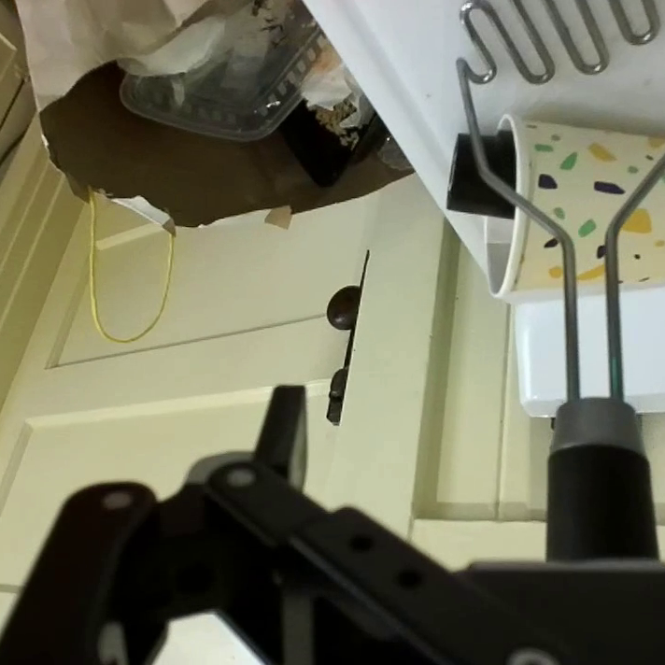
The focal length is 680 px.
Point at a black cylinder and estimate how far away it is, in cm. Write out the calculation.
Pixel: (601, 526)
Edge pixels: (547, 504), (652, 500)
Apparent size = √((652 - 547)² + (504 - 500)²) = 105 px
Physical size ≈ 2.5 cm
Distance from the camera = focal length · physical size / apparent size = 680 · 2.5 / 105 = 16.2 cm
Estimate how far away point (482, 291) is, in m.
0.641
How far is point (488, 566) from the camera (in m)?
0.098
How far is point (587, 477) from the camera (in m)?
0.172
